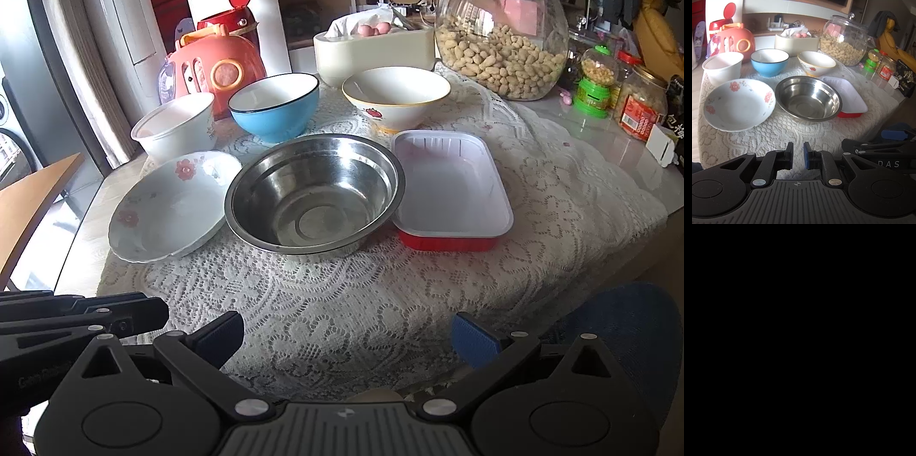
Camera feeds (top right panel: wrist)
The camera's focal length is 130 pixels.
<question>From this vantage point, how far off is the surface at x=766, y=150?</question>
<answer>25.1 centimeters</answer>
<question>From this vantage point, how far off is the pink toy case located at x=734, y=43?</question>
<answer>38.8 centimeters</answer>
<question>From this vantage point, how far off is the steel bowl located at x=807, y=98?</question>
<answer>38.1 centimeters</answer>
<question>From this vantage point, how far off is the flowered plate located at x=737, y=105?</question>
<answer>31.3 centimeters</answer>
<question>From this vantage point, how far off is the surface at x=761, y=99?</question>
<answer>33.5 centimeters</answer>
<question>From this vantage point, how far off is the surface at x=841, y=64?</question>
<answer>58.5 centimeters</answer>
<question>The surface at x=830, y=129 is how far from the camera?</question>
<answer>32.4 centimeters</answer>
